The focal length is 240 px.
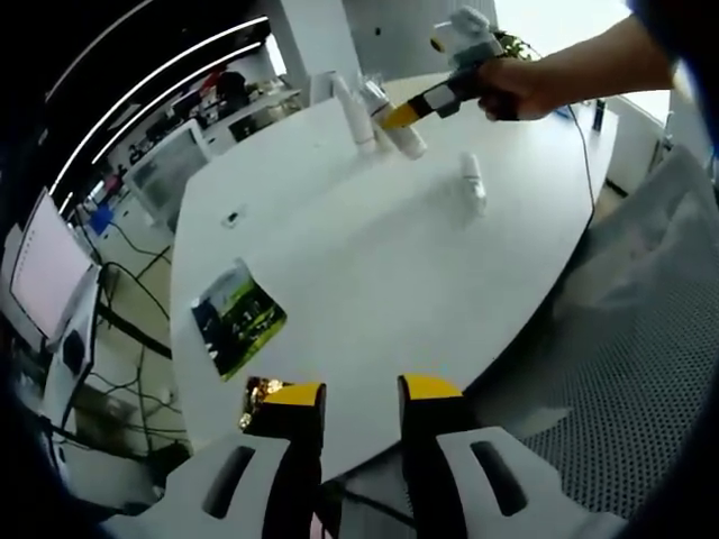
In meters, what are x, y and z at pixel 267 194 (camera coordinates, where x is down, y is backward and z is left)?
(-0.151, -0.441, 0.195)

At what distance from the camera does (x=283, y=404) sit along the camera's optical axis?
0.270ft

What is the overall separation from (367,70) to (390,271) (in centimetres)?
350.6

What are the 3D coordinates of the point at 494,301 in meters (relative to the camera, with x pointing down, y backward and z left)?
(0.032, -0.212, -0.132)

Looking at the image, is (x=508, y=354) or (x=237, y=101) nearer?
(x=508, y=354)

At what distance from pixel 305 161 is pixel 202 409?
1.697 feet

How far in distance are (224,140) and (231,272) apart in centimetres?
216.3

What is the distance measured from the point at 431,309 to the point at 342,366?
0.102 m

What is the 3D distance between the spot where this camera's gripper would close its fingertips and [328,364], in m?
0.103

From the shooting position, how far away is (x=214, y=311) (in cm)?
28.0

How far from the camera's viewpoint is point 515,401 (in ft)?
0.504

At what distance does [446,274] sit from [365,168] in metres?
0.267

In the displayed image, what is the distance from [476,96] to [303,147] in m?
0.486

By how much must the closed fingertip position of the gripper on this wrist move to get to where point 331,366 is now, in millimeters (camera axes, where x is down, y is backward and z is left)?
(42, -87, 27)

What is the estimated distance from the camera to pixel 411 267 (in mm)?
259

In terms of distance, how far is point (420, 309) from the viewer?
22.8 centimetres

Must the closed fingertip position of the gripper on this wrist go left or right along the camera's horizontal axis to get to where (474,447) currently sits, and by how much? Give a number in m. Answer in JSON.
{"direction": "right", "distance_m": 0.036}

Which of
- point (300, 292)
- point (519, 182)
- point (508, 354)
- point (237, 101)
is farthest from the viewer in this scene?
point (237, 101)

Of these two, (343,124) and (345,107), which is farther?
(343,124)

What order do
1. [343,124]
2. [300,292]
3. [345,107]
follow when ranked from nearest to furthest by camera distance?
[300,292]
[345,107]
[343,124]

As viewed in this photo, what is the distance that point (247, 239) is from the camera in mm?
363

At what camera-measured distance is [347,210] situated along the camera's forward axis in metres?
0.345

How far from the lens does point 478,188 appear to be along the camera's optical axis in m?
0.280

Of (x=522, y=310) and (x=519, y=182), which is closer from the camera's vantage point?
(x=522, y=310)

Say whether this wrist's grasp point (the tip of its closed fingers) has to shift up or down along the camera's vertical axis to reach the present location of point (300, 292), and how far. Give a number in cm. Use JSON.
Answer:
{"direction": "up", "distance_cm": 2.3}

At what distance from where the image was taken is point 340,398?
0.629ft

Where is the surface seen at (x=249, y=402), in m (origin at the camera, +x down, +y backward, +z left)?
(0.139, -0.200, 0.119)
